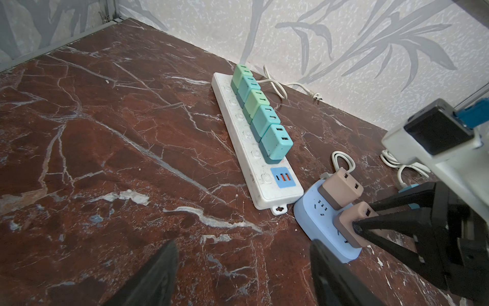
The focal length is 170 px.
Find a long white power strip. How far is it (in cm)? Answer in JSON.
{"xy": [275, 189], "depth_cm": 24.4}
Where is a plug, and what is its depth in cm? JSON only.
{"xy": [340, 189], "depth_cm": 24.7}
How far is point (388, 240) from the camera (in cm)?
19.0
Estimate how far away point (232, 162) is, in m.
0.286
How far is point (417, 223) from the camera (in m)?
0.151
